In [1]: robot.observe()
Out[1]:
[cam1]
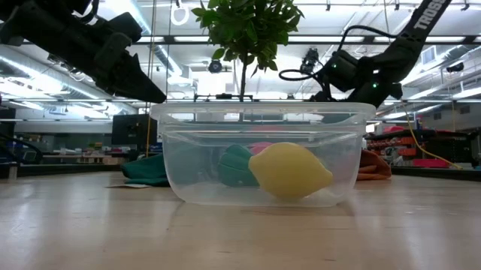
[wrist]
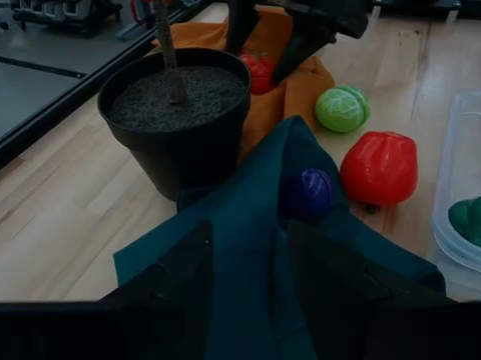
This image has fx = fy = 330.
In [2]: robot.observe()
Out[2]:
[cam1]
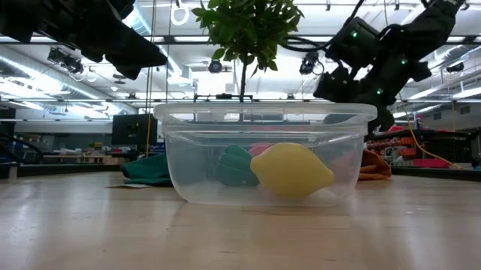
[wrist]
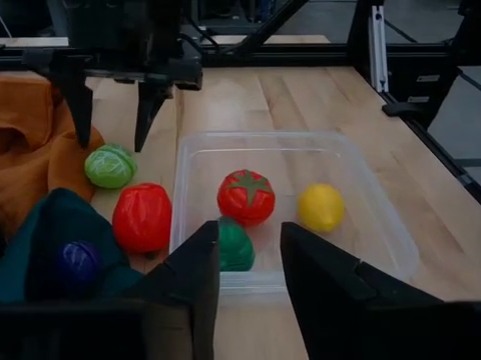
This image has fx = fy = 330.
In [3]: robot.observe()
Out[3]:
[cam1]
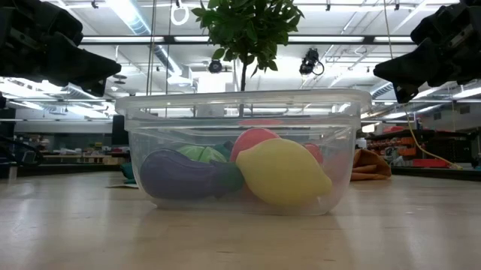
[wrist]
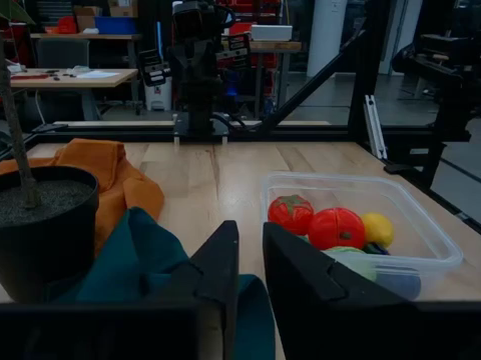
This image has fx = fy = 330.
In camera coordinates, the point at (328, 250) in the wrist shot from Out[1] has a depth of 0.083 m.
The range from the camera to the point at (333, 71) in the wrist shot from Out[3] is 0.721 m.
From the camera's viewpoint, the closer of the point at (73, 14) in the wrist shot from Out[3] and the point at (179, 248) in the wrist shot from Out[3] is the point at (179, 248) in the wrist shot from Out[3].
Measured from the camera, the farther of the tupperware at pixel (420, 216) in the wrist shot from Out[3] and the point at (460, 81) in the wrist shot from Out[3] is the point at (460, 81) in the wrist shot from Out[3].
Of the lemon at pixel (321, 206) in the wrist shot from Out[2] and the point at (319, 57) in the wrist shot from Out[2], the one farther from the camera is the point at (319, 57) in the wrist shot from Out[2].
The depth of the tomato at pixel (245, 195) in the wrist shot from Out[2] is 0.286 m.
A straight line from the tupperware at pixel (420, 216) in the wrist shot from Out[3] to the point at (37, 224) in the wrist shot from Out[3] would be 0.350 m long.
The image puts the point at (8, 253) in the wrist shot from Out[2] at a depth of 0.210 m.
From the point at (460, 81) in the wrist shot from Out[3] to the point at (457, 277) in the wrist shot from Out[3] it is 0.579 m.
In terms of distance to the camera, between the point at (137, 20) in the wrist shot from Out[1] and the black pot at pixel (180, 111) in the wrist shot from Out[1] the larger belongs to the point at (137, 20) in the wrist shot from Out[1].
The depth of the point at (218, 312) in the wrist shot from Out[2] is 0.254 m.
